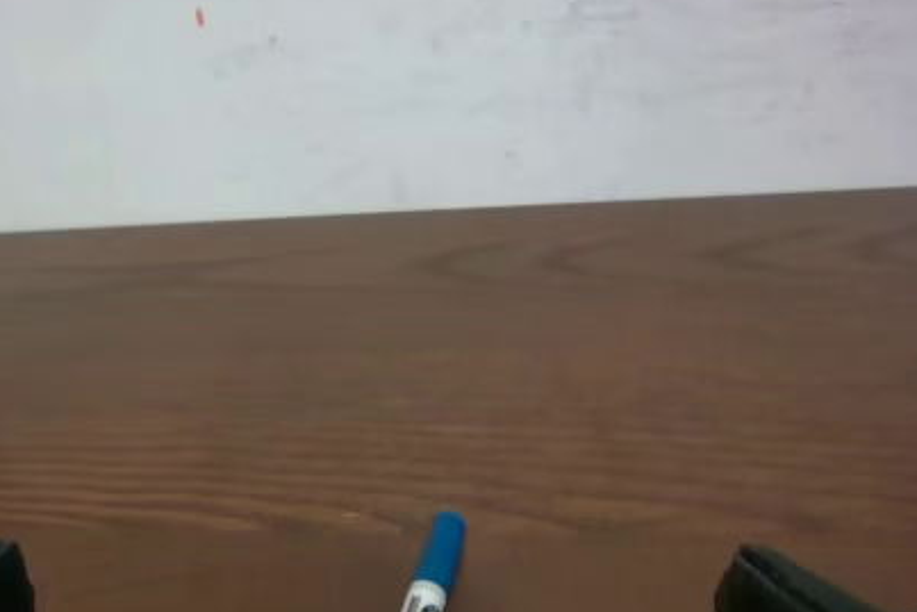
### Relative to the blue cap at x=447, y=528, is the gripper positioned on the left or the right in this image?
left

### do the fingertips overshoot the blue cap at x=447, y=528 when the gripper goes 10 in forward?
yes

